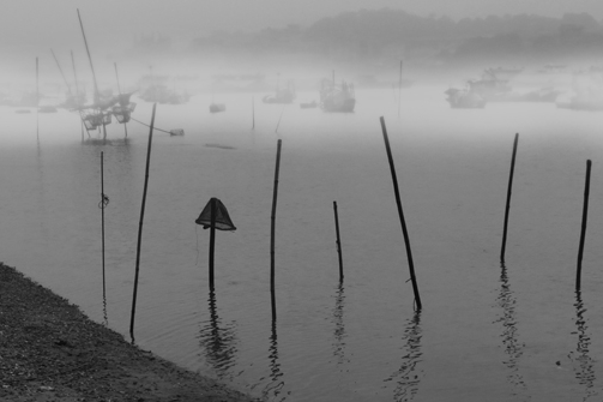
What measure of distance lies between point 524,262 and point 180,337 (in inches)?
635

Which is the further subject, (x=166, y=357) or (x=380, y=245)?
(x=380, y=245)

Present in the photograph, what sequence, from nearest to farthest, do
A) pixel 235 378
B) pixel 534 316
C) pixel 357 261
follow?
pixel 235 378, pixel 534 316, pixel 357 261

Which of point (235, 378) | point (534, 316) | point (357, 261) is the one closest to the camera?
point (235, 378)

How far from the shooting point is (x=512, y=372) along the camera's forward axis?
60.2 ft

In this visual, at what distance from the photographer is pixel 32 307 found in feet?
64.0

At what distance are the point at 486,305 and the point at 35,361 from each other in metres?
14.5

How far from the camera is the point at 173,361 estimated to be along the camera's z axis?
1840 cm

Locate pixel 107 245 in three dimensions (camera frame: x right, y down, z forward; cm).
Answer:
(-829, 190, 3424)

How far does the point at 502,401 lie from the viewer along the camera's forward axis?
54.3 ft

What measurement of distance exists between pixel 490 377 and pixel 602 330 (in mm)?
5500

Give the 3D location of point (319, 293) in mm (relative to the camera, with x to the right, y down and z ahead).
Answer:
(581, 2984, 25882)

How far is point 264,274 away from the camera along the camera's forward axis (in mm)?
28548

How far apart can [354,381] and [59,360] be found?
632cm

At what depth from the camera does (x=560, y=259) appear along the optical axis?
32.0m

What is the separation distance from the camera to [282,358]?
1902cm

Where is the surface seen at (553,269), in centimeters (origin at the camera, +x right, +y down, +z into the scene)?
(944, 257, 3009)

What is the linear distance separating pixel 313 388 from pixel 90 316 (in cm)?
843

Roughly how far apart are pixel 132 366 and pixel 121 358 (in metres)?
0.52

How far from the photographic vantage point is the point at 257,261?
3090 centimetres

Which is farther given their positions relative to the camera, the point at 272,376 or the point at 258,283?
the point at 258,283

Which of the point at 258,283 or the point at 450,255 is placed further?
the point at 450,255

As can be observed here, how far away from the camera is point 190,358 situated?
18.8 metres
